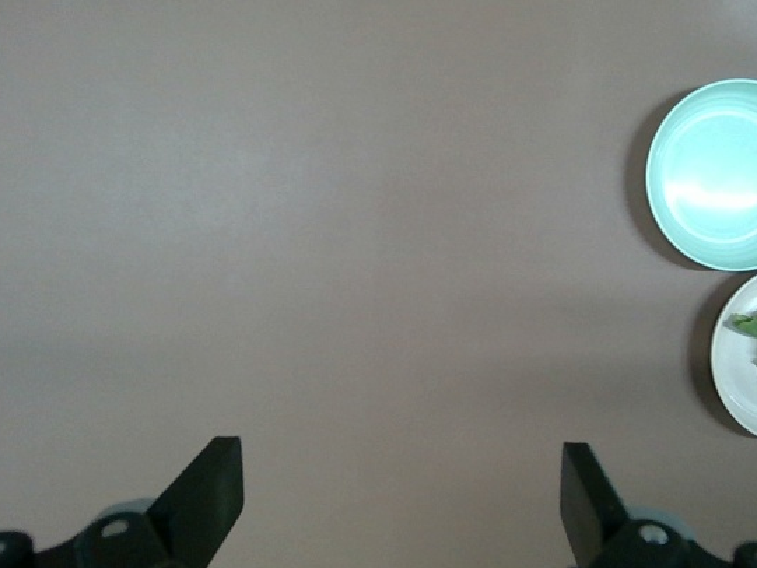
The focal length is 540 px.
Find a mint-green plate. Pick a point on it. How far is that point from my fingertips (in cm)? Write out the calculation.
Where the fingertips would meet: at (402, 468), depth ≈ 16.4 cm
Mint-green plate: at (738, 165), depth ≈ 57.7 cm
Ahead = object depth - fingertip depth = 57.7 - 16.4 = 41.3 cm
Right of the fingertips ≈ 33.3 cm
Down from the fingertips ≈ -16.7 cm
Straight-line distance = sqrt(ahead^2 + right^2 + down^2) = sqrt(41.3^2 + 33.3^2 + (-16.7)^2) = 55.6 cm
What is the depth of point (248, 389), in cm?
56.4
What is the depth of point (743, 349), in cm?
58.8
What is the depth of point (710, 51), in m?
0.576
